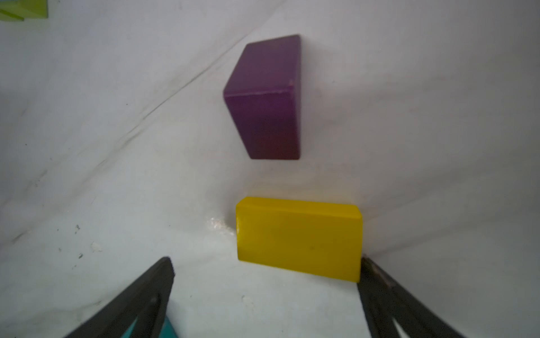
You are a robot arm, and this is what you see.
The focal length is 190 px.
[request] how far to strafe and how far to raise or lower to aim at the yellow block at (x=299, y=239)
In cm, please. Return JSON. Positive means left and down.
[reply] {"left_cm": -1.9, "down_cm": -1.4}
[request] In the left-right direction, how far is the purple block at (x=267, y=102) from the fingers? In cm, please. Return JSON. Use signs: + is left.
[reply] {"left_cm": -0.3}
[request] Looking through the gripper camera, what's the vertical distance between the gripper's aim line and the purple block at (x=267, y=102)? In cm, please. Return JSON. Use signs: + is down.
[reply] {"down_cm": -7.3}
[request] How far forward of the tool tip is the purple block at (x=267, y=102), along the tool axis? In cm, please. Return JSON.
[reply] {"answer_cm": 1.5}
